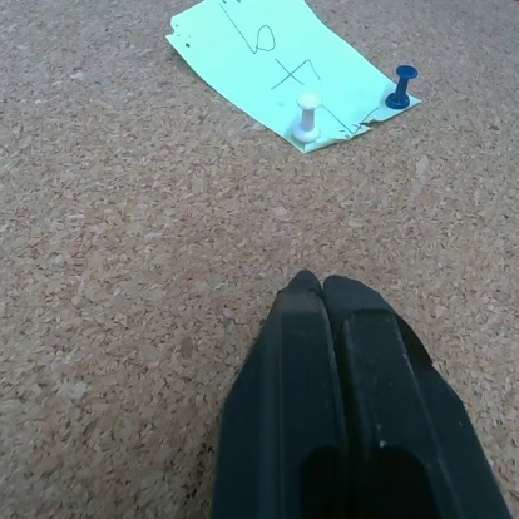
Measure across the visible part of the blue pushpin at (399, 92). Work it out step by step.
Real span ≈ 1.4 cm
Endpoints: (394, 108), (408, 65)
Apparent span = sqrt((408 - 394)^2 + (108 - 65)^2) = 45 px
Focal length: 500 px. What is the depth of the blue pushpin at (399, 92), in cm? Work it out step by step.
Distance = focal length * real span / apparent span = 500 * 1.4 / 45 = 15.6 cm
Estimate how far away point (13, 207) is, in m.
0.117
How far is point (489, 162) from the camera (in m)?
0.145
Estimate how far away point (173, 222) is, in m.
0.118
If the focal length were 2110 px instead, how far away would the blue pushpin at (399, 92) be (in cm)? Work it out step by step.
Distance = focal length * real span / apparent span = 2110 * 1.4 / 45 = 65.6 cm
